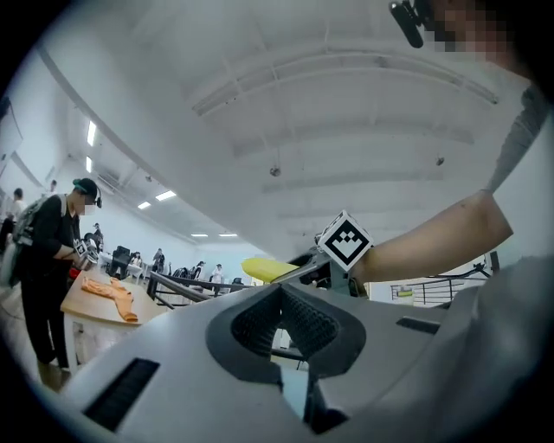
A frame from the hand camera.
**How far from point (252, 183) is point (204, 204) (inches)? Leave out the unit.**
61.7

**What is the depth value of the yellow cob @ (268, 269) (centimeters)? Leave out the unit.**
25.3

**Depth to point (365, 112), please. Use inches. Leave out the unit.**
61.2

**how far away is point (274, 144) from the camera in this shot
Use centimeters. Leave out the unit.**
236.3

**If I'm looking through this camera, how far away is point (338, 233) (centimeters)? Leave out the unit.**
18.7

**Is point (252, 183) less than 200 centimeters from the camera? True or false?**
False.

